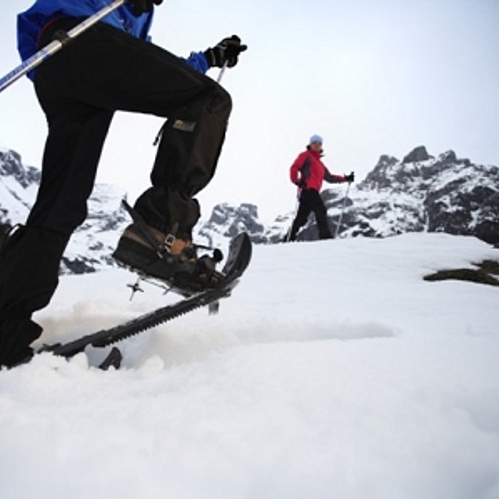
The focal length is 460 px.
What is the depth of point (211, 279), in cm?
129.2
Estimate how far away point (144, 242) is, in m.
1.257
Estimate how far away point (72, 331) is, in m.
1.521
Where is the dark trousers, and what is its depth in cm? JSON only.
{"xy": [77, 157], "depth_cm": 129.2}
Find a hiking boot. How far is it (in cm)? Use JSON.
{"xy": [166, 259], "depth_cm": 124.7}
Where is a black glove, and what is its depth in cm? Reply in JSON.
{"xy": [226, 52], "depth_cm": 146.9}
